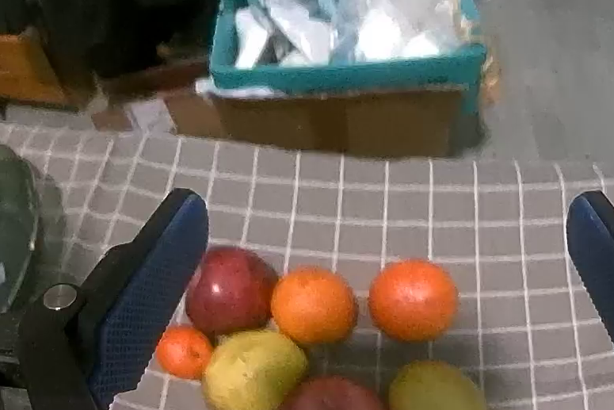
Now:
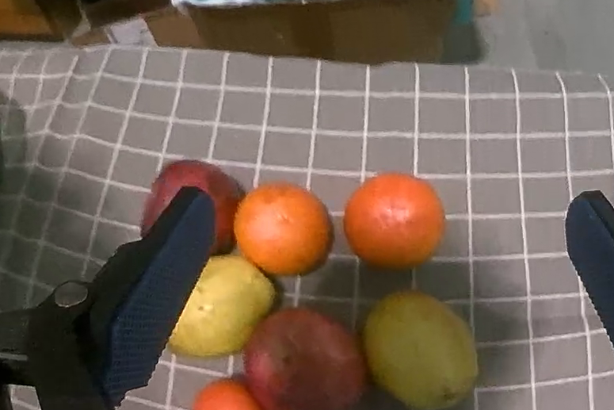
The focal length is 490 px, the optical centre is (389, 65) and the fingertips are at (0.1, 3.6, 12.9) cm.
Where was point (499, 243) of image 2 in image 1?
[505, 317]
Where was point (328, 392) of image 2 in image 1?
out of view
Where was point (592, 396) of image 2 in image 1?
out of view
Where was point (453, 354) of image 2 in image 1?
out of view
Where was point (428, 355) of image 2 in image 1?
out of view
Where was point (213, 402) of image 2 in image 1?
out of view
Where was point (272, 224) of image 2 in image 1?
[304, 302]
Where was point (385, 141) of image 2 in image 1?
[403, 230]
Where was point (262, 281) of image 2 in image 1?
[296, 351]
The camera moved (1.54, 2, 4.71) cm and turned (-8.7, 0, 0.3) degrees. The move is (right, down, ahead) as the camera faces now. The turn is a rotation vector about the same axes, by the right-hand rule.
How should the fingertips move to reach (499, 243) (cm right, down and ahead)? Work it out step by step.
In image 1: (505, 317)
Lens distortion: too large to triangulate
Depth by eye ≈ 33.2 cm
Right of the camera ≈ 7.9 cm
Down from the camera ≈ 12.8 cm
From the fingertips = (right, down, depth) − fingertips = (7.9, 12.8, 33.2) − (0.1, 3.6, 12.9) = (7.8, 9.2, 20.3) cm
If I closed now, would that point be between the fingertips? no
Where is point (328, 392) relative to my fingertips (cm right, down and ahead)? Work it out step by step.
In image 1: out of view, so can't triangulate
Depth by eye ≈ 21.9 cm
Right of the camera ≈ -3.3 cm
Down from the camera ≈ 17.5 cm
From the fingertips = (right, down, depth) − fingertips = (-3.3, 17.5, 21.9) − (0.1, 3.6, 12.9) = (-3.4, 13.9, 9.0) cm
If I closed now, would that point be between the fingertips? no
